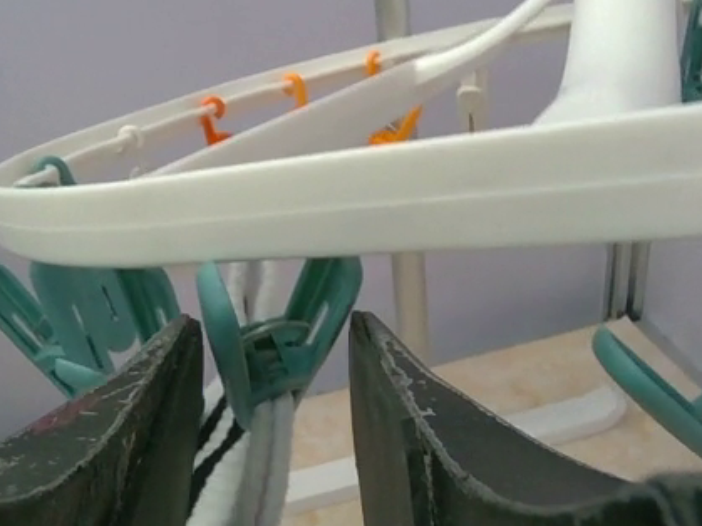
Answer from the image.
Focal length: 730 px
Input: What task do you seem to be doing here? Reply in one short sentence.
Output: I seem to be working a clothespin on a hanging drying rack, either to hang up or take down some fabric.
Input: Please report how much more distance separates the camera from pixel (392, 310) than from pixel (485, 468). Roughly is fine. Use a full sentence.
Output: Seen from the camera, pixel (392, 310) lies further off than pixel (485, 468) by about 0.68 metres.
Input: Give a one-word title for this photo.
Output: Laundry
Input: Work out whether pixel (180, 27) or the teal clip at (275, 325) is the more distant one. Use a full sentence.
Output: Comparing pixel (180, 27) with the teal clip at (275, 325), the object at greater depth is pixel (180, 27).
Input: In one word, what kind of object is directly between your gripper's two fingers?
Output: Clothespin
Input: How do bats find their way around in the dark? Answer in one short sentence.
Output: Many bats use echolocation, making high-pitched sounds and listening for the echoes.
